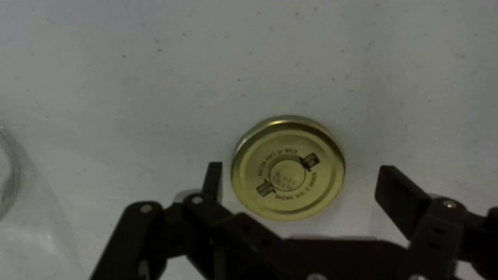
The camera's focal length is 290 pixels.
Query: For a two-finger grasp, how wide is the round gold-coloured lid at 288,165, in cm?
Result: 6.5 cm
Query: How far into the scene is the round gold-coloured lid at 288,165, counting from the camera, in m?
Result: 0.165 m
